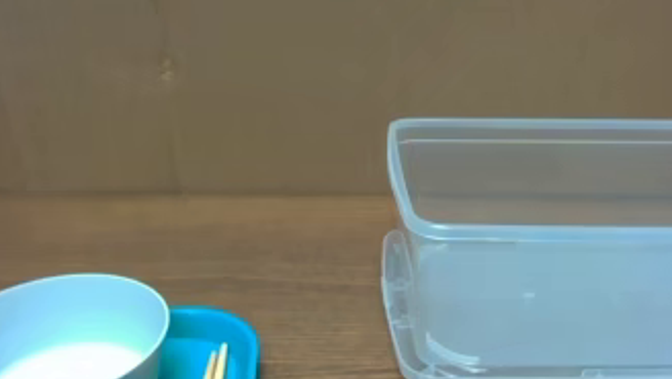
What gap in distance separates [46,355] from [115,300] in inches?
2.05

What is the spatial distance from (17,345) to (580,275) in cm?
32.4

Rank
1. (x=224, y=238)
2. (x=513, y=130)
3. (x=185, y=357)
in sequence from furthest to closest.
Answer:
(x=224, y=238), (x=513, y=130), (x=185, y=357)

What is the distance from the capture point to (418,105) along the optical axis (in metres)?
0.604

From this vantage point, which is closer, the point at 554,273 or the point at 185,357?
the point at 554,273

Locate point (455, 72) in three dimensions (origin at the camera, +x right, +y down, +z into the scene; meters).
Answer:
(0.106, -0.103, 0.590)

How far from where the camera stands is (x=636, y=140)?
1.621ft

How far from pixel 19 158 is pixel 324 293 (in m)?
0.348

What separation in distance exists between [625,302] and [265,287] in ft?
0.813

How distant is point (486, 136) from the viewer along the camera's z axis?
1.613 feet

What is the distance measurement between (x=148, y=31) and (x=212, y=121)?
0.095 metres

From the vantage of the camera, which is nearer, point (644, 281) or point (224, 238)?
point (644, 281)

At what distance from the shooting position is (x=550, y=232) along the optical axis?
0.342m

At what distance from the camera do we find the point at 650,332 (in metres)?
0.372

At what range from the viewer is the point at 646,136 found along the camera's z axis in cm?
49.3

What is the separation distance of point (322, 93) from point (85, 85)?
21.3 centimetres

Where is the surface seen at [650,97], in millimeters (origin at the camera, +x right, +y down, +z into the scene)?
(283, -83, 594)

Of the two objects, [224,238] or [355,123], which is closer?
[224,238]

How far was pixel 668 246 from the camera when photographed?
1.119 feet

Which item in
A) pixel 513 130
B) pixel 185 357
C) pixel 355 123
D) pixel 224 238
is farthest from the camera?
pixel 355 123

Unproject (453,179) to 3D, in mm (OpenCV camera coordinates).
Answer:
(90, -7, 507)

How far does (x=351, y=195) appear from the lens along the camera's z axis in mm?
638

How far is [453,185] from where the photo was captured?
0.509 meters
